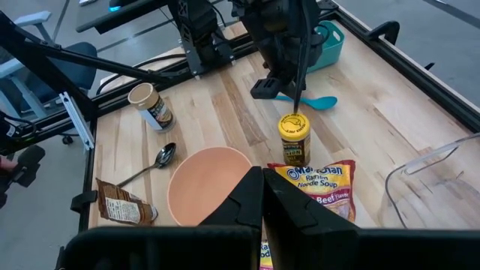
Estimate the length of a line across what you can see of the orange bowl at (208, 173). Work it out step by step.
True size ≈ 14.8 cm
Edges: (172, 216), (231, 148)
Size in pixels = sqrt((231 - 172)^2 + (216 - 148)^2) = 90 px
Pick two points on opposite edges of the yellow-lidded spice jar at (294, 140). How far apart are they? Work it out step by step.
True size ≈ 4.2 cm
Edges: (282, 140), (309, 140)
Size in pixels = 309 - 282 = 27 px
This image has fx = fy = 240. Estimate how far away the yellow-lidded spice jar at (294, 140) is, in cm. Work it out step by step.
Depth = focal length * true size / size in pixels = 240 * 4.2 / 27 = 37.3 cm
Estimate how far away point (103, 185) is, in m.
0.40
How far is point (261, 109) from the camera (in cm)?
55.4
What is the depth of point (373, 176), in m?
0.41
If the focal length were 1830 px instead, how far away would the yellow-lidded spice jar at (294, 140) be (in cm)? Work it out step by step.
Depth = focal length * true size / size in pixels = 1830 * 4.2 / 27 = 284.7 cm
